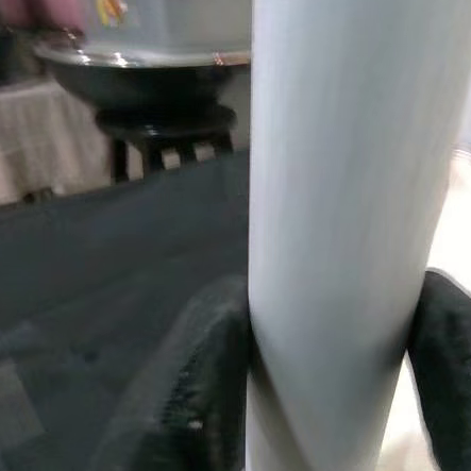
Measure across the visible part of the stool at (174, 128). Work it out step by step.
Actual span ~ 24.3 cm
Opposite edges: (110, 146), (234, 113)
Span in the image = sqrt((234 - 110)**2 + (146 - 113)**2) = 128 px
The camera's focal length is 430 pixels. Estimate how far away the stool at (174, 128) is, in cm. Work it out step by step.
Distance from the camera = focal length * actual span / span in the image = 430 * 24.3 / 128 = 81.6 cm
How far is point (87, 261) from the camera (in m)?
0.32
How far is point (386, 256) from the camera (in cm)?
6.8
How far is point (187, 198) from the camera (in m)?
0.42
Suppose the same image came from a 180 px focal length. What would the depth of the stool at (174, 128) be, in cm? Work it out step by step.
Distance from the camera = focal length * actual span / span in the image = 180 * 24.3 / 128 = 34.2 cm
